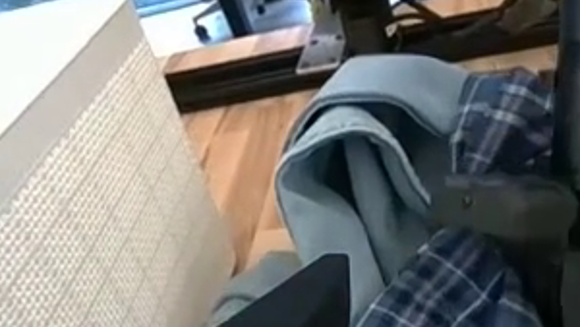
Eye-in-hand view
Query: Between the surface at (540,304) and the surface at (370,244), which is further from where the shot was taken?
Options: the surface at (540,304) | the surface at (370,244)
Result: the surface at (370,244)
Query: What's the camera's distance to the surface at (217,126)?
Options: 74.3 cm | 43.1 cm | 25.0 cm
Result: 74.3 cm
Query: The surface at (122,178) from the surface at (269,101), distance?
Options: 21.0 cm | 39.7 cm
Result: 39.7 cm
Query: Could you check if the surface at (486,326) is closer to the camera than 12 cm?
Options: No | Yes
Result: No
Query: does the camera sit more than 20 cm from the surface at (122,178)
Options: Yes | No
Result: Yes
Query: Checking: how far is the surface at (269,101) from my camera right now?
Options: 75.8 cm | 112.6 cm
Result: 75.8 cm
Query: Check: the surface at (58,140) nearer than 70 cm to camera?
Options: Yes | No
Result: Yes
Query: How far is the surface at (58,140) from the surface at (217,126)?
Options: 76.4 cm | 42.1 cm
Result: 42.1 cm
